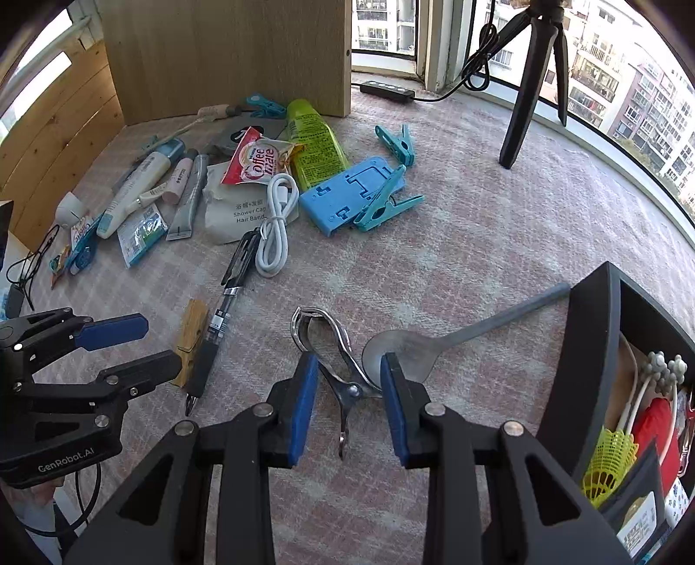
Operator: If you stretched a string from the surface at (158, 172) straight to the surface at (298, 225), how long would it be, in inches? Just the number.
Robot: 7.7
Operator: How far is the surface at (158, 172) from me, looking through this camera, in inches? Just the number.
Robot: 8.7
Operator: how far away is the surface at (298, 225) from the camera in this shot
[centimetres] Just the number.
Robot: 18.7
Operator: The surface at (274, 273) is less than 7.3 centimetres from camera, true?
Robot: no
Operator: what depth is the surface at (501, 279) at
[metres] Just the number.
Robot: 0.159
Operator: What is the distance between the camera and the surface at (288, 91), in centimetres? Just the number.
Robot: 23.1
